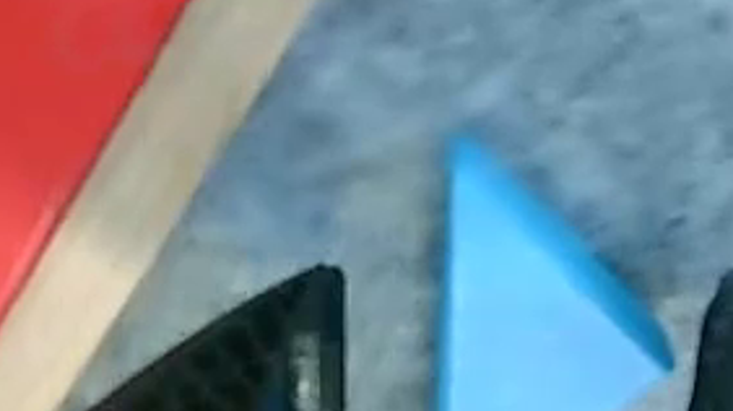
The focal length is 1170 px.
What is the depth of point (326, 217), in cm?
12.3
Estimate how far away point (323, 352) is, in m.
0.111
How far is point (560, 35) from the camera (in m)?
0.115
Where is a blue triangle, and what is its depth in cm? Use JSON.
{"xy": [552, 347], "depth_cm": 12.2}
